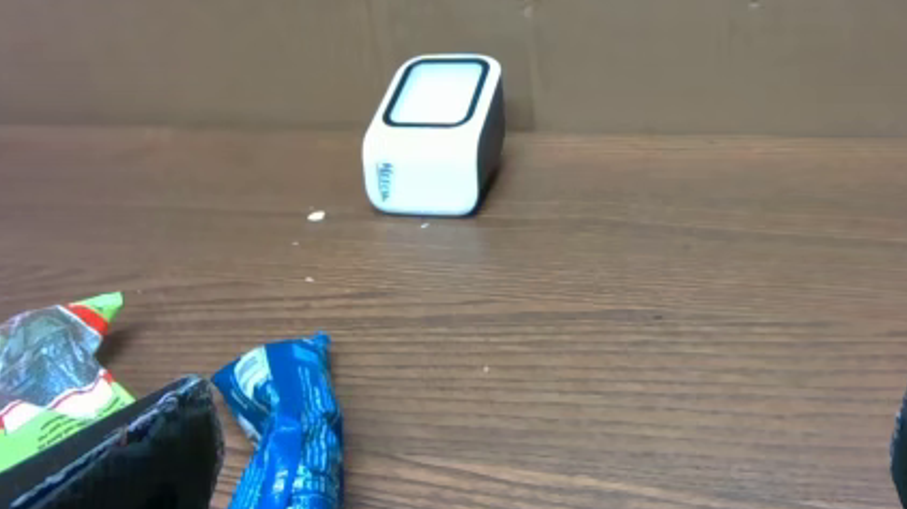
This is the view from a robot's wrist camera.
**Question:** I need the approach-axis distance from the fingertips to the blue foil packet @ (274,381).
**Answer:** ~169 millimeters.

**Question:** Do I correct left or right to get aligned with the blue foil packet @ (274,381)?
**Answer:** Left.

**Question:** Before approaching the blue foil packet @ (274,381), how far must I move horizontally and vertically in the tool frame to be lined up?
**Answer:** Left by 126 millimeters / down by 148 millimeters.

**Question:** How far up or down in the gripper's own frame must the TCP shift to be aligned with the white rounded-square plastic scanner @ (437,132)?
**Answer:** Down by 125 millimeters.

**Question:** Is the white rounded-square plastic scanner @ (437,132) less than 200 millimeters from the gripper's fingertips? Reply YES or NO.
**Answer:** NO.

